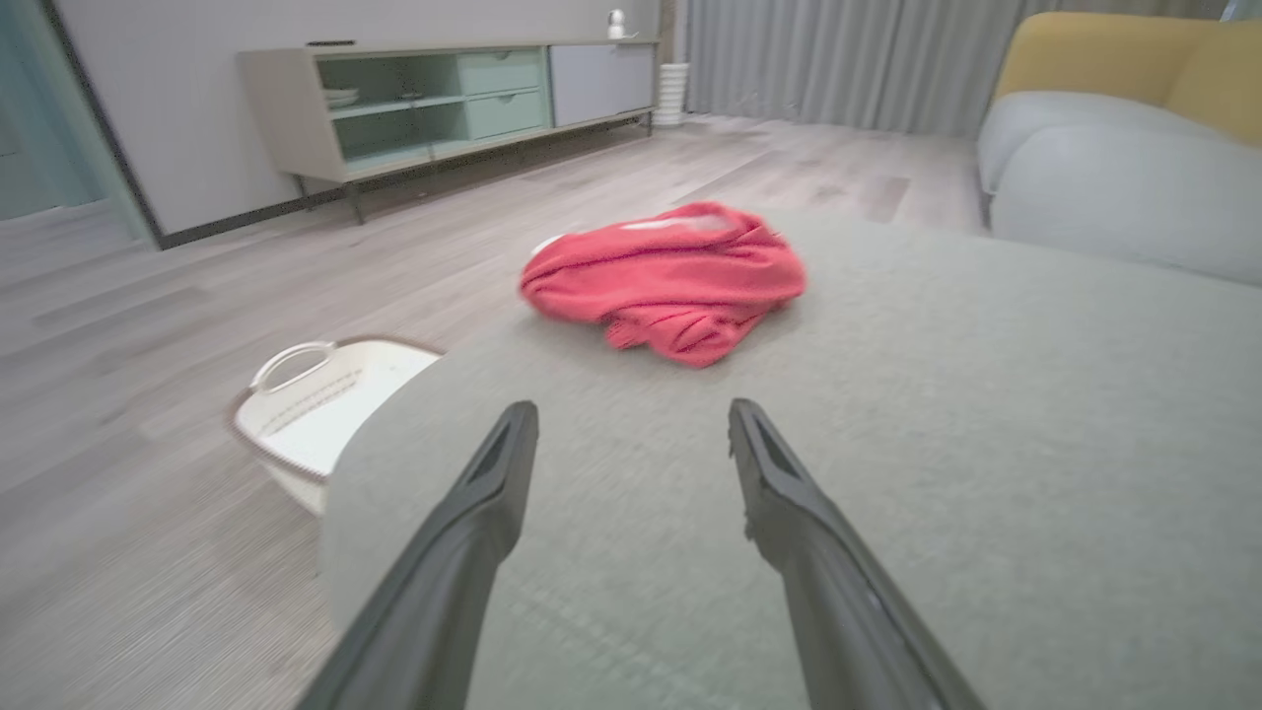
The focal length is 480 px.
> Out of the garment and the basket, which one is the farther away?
the basket
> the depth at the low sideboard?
around 1668 millimetres
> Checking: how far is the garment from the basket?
around 636 millimetres
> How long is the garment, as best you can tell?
around 143 millimetres
